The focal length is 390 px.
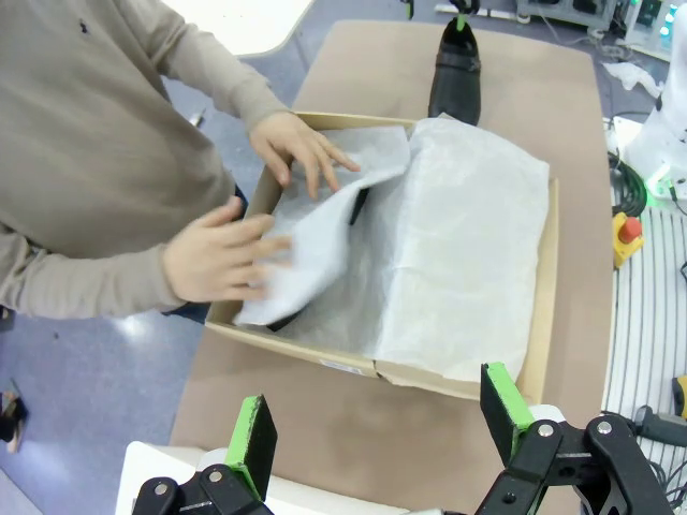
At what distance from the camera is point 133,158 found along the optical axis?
446mm

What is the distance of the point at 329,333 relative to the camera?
0.477 m

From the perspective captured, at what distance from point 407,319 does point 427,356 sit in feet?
0.146

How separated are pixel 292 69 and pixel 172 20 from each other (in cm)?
169.7

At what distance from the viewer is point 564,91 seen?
61.5 centimetres

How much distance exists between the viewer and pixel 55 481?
54.11 inches

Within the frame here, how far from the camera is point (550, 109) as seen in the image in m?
0.604

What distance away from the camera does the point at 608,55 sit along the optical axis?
1786 millimetres

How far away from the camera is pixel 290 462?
477 mm

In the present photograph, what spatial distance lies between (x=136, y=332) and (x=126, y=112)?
1417 mm

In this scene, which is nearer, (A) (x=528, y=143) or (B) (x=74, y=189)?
(B) (x=74, y=189)

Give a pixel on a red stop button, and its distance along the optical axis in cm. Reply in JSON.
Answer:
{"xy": [628, 230], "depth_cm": 56.1}

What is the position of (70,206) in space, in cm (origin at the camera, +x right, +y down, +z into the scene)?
(-34.2, -8.7, 38.0)

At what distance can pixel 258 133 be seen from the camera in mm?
475

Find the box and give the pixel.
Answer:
[545, 282]

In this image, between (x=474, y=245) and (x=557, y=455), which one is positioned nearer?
(x=557, y=455)

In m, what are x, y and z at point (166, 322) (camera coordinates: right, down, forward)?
(-0.808, 0.195, 1.562)

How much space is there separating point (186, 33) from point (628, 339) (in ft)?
2.917

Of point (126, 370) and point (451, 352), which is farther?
point (126, 370)
